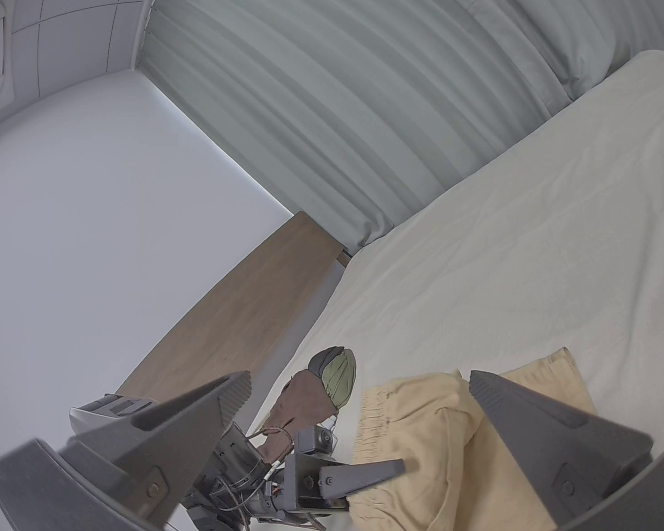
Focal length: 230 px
Prompt: In terms of depth, which comes first from the camera: point (476, 280) or point (163, 190)?
Response: Point (476, 280).

Prompt: In terms of depth, which comes first from the camera: point (542, 202) or point (556, 146)?
Response: Point (542, 202).

Prompt: In terms of depth, which comes first from the camera: point (570, 180) or point (364, 55)?
Response: Point (570, 180).

